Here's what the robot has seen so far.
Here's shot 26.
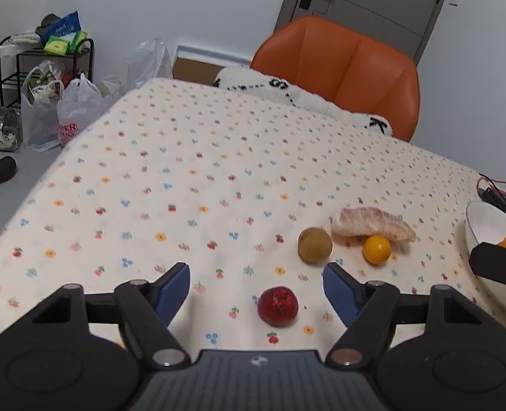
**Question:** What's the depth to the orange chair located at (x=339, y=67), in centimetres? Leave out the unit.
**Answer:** 77.6

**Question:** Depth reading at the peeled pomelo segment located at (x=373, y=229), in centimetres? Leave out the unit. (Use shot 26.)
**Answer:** 25.3

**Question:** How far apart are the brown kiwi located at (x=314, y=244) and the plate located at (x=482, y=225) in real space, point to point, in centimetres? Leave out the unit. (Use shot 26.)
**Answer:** 28.4

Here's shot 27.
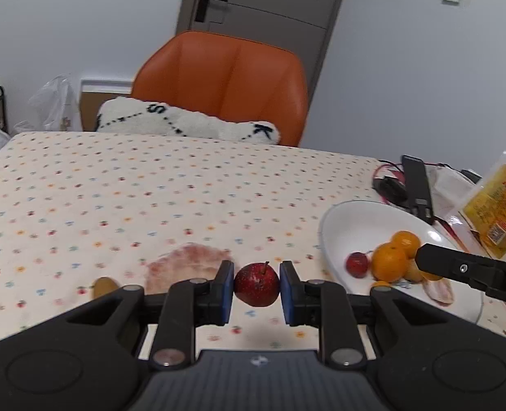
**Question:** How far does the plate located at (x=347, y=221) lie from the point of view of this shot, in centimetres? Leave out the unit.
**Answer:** 34.0

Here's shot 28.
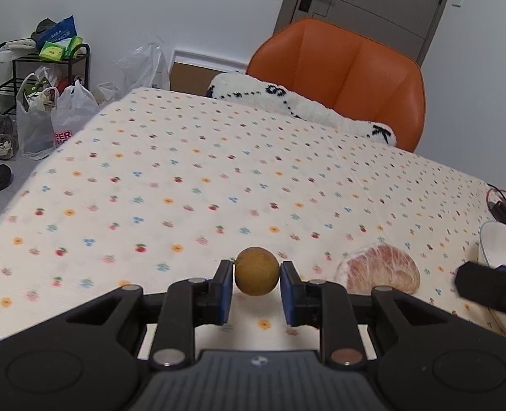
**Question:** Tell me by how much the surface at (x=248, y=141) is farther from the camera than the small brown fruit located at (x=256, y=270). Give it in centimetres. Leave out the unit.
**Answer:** 20.8

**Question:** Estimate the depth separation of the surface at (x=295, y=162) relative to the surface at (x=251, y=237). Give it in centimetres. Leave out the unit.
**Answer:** 11.2

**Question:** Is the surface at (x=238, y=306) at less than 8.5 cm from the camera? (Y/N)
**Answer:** N.

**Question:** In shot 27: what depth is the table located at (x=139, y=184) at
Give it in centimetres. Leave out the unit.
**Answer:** 35.5

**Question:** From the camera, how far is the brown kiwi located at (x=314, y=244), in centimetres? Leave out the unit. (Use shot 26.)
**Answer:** 22.2

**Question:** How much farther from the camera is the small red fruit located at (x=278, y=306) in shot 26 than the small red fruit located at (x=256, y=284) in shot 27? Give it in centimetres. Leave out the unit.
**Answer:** 3.7

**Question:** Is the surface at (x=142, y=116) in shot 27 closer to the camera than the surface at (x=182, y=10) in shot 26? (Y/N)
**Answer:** Y.

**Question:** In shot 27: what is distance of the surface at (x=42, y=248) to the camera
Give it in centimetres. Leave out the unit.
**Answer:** 23.4

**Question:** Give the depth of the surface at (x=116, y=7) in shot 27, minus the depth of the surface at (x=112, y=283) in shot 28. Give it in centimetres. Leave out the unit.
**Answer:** 103.5

